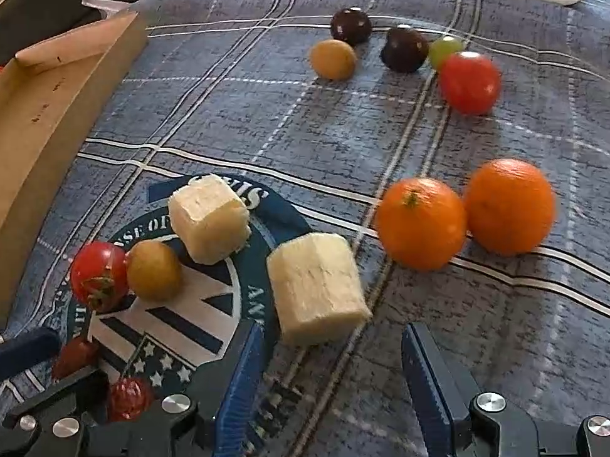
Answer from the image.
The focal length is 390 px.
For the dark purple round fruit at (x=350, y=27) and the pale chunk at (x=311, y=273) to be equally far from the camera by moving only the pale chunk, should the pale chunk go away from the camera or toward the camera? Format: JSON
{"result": "away from the camera"}
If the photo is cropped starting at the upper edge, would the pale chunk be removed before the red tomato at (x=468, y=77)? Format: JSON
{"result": "no"}
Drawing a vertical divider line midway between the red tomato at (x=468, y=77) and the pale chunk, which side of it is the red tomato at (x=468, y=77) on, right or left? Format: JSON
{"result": "right"}
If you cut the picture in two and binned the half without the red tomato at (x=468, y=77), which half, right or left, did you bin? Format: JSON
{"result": "left"}
